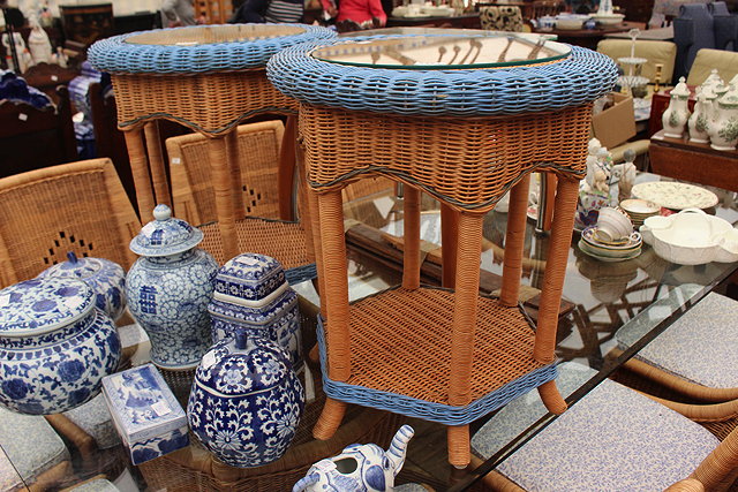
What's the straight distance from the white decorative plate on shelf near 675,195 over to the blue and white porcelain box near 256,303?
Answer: 141.6cm
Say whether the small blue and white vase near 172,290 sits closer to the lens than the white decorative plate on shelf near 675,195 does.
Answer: yep
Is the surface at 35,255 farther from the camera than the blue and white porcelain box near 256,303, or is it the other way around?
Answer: the surface at 35,255
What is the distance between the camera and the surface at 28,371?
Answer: 162.6cm
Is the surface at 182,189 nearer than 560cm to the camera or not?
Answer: yep
